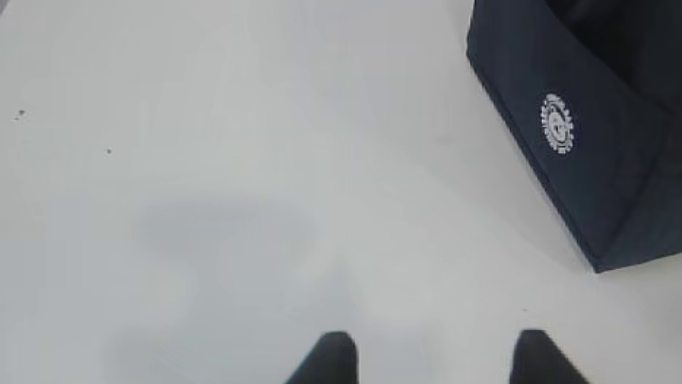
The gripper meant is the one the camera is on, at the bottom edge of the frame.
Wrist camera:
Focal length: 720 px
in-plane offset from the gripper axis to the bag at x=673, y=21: right by 10.4 cm / up by 3.1 cm
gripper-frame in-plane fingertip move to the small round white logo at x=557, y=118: right by 7.3 cm / down by 3.2 cm
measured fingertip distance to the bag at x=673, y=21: 23.6 cm
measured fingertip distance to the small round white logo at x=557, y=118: 29.8 cm
